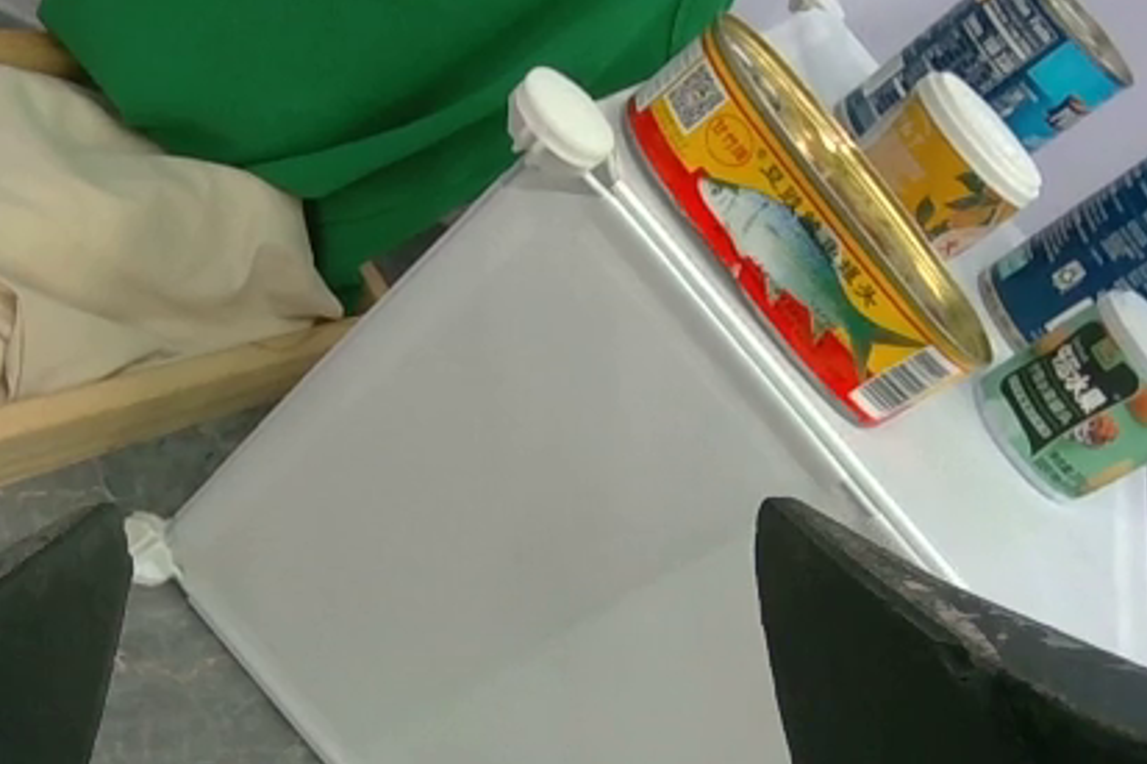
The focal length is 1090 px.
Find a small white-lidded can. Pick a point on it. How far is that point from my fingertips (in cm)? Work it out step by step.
Where the fingertips would meet: at (435, 527), depth: about 14.9 cm
Small white-lidded can: at (1106, 390), depth: about 43.1 cm
Forward = object depth - fingertip depth = 43.1 - 14.9 = 28.2 cm
Right of the fingertips: about 26.5 cm
Down from the fingertips: about -1.8 cm
Total distance = sqrt(forward^2 + right^2 + down^2) = sqrt(28.2^2 + 26.5^2 + (-1.8)^2) = 38.7 cm
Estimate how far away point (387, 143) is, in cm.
55.8
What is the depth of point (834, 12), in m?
0.644
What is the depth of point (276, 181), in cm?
59.3
